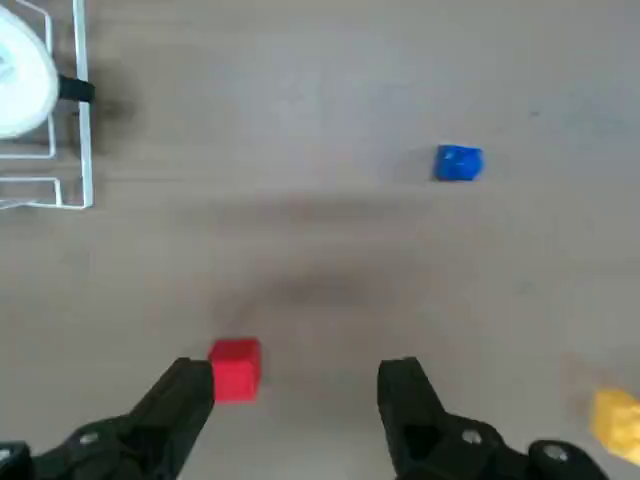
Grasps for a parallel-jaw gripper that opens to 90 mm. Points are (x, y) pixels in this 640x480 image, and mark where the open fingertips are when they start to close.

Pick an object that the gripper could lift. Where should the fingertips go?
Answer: [[417, 156], [492, 169]]

